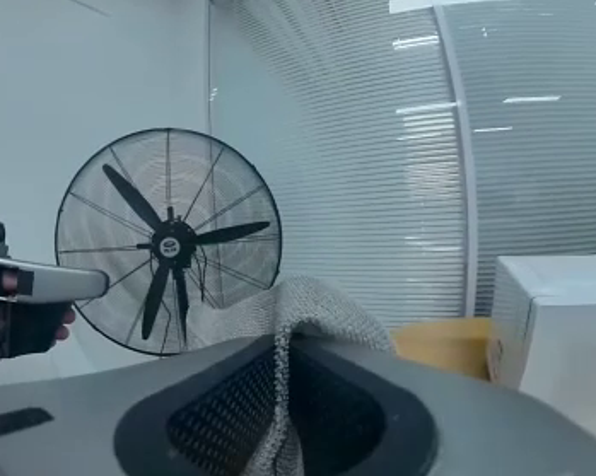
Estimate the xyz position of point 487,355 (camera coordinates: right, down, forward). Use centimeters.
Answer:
(44.2, 28.4, 51.6)

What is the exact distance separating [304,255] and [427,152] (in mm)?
617

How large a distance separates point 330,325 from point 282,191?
993 millimetres

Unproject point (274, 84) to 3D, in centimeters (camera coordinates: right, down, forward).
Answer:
(-10.0, -67.1, 100.7)

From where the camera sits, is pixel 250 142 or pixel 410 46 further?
pixel 250 142

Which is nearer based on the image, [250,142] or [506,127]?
[506,127]

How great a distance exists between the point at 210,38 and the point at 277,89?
56.5cm

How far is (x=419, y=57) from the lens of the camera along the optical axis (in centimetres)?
77.9

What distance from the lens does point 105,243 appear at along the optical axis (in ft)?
2.279

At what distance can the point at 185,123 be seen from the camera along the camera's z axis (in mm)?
1166

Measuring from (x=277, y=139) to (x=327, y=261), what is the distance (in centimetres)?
55.5

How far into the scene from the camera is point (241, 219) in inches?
35.10

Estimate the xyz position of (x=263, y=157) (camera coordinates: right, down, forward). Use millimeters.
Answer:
(-147, -348, 1076)

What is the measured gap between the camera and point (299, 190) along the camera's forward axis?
103.9 centimetres

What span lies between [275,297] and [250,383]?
0.040 metres

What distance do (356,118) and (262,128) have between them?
0.410 m

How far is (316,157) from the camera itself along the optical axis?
0.991 metres

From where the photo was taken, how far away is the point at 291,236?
1085 millimetres

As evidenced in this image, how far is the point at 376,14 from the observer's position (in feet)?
2.612

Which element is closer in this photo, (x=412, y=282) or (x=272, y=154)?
(x=412, y=282)

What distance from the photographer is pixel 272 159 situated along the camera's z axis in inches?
41.83
